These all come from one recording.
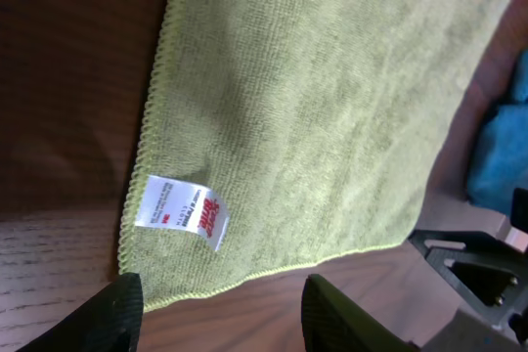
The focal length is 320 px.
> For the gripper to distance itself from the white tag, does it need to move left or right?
right
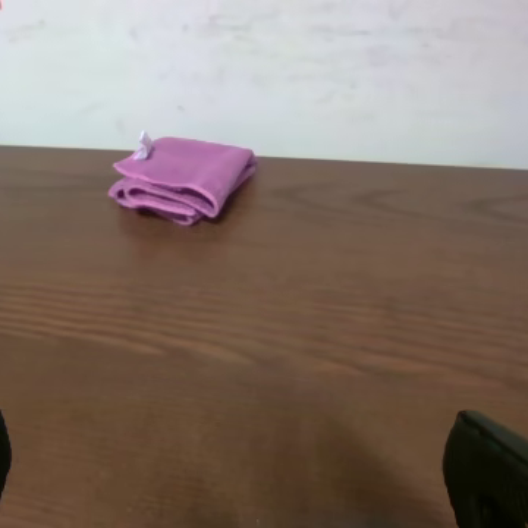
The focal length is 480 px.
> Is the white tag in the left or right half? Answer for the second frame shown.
left
